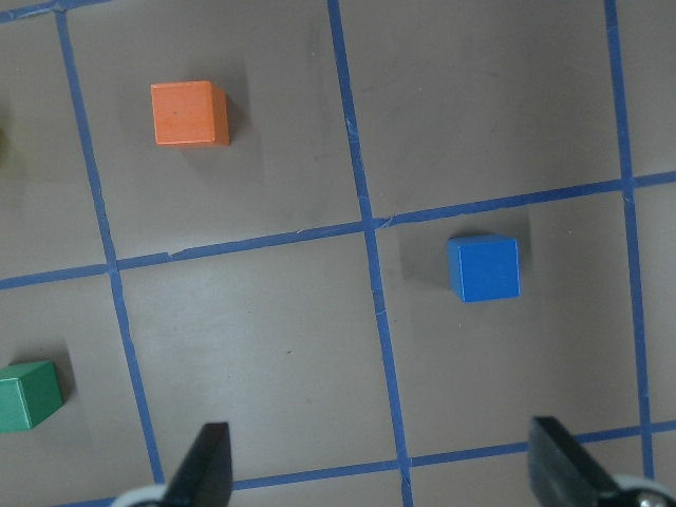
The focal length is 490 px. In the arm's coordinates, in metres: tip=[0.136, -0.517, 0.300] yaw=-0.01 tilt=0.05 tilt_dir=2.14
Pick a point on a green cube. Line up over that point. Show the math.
Green cube: at (29, 386)
Where the gripper would land: (363, 292)
Offset right in the picture ≈ -0.304 m
Offset up in the picture ≈ -0.073 m
Picture right, in the arm's axes = (cos(yaw), sin(yaw)) = (cos(-0.01), sin(-0.01)) = (1.000, -0.010)
Picture up, in the arm's axes = (-sin(yaw), cos(yaw)) = (0.010, 1.000)
Move = offset right × picture right + offset up × picture up = -0.304 × (1.000, -0.010) + (-0.073) × (0.010, 1.000) = (-0.305, -0.070) m
Target = tip + move = (0.136, -0.517) + (-0.305, -0.070) = (-0.169, -0.587) m
Distance to move = √((-0.305)² + (-0.070)²) = 0.313 m
Lined up before the move (within 0.02 m)? 0.313 ≥ 0.02, so no
